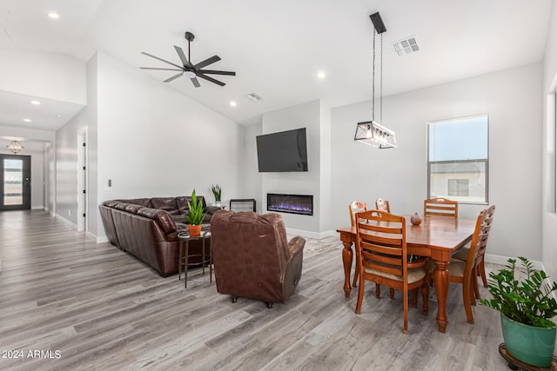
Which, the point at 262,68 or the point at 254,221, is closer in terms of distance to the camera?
the point at 254,221

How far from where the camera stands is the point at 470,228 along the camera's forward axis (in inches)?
119

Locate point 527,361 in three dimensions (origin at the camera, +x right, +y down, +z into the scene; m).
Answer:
(1.68, 1.19, 1.76)

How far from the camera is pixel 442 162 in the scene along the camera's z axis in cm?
466

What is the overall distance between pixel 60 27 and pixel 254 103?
3.85m

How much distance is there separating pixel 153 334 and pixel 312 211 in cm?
425

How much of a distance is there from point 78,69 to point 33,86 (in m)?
0.96

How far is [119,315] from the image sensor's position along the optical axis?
8.22ft

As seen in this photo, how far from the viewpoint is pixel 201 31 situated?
4.38m

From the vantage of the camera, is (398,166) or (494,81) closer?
(494,81)

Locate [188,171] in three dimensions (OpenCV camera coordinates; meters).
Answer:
(-2.43, -0.38, 7.03)

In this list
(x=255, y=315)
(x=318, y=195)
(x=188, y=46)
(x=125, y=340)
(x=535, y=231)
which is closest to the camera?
(x=125, y=340)

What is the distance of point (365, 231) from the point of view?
261 centimetres

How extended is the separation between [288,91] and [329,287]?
4.15 metres

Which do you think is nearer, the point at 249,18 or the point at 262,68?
the point at 249,18

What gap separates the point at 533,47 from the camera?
11.6ft

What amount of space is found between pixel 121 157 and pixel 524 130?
7.37 meters

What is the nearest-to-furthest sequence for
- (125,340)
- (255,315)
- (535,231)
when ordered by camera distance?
(125,340)
(255,315)
(535,231)

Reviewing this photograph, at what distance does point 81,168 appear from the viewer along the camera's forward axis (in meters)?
6.46

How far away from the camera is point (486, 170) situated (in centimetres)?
421

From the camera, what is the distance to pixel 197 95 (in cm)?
679

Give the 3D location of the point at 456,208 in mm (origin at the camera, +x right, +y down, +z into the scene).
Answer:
(2688, 355, 3943)

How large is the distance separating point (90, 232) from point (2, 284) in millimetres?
2817
